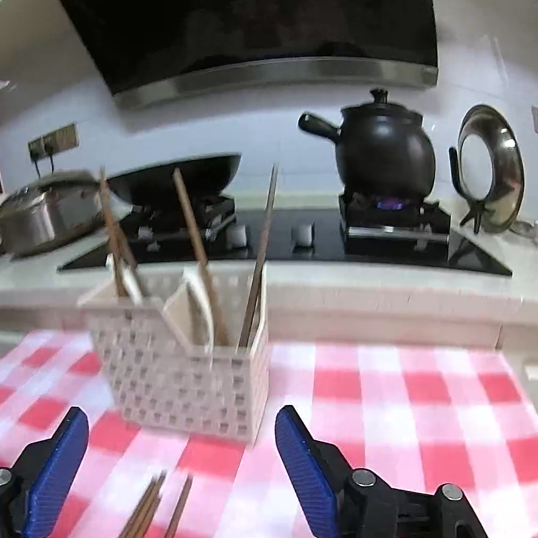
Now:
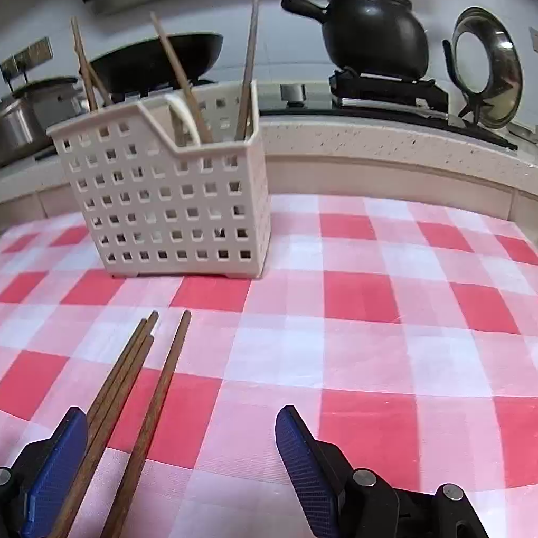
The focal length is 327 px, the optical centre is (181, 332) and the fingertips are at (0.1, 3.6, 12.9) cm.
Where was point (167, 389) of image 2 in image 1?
out of view
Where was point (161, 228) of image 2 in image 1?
[173, 400]
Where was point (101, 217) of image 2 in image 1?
[121, 379]
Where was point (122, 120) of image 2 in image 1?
[145, 315]
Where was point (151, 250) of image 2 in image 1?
[164, 413]
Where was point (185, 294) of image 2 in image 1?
[189, 455]
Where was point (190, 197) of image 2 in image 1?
[199, 383]
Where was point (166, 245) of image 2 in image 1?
[177, 412]
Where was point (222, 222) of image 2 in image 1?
[225, 404]
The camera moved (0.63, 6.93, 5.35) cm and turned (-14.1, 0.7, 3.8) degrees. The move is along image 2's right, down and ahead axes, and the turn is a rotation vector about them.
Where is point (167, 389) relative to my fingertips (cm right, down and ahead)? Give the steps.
Match in image 1: out of view, so can't triangulate
Estimated depth ≈ 18.8 cm
Right of the camera = (x - centre x) * depth / focal length = (167 - 181) * 18.8 / 327 = -0.8 cm
Down from the camera = (y - centre y) * depth / focal length = (389 - 332) * 18.8 / 327 = 3.3 cm
Offset = (right, down, depth) - fingertips = (-0.8, 3.3, 18.8) - (0.1, 3.6, 12.9) = (-0.9, -0.3, 5.9) cm
Is that point where the fingertips would close? no
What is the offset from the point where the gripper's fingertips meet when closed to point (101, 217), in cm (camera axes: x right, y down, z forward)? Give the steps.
Match in image 1: (121, 379)
Lens distortion: too large to triangulate
Estimated depth ≈ 25.0 cm
Right of the camera ≈ -6.5 cm
Down from the camera ≈ -9.3 cm
Offset = (right, down, depth) - fingertips = (-6.5, -9.3, 25.0) - (0.1, 3.6, 12.9) = (-6.6, -12.9, 12.1) cm
Is that point where the fingertips would close? no
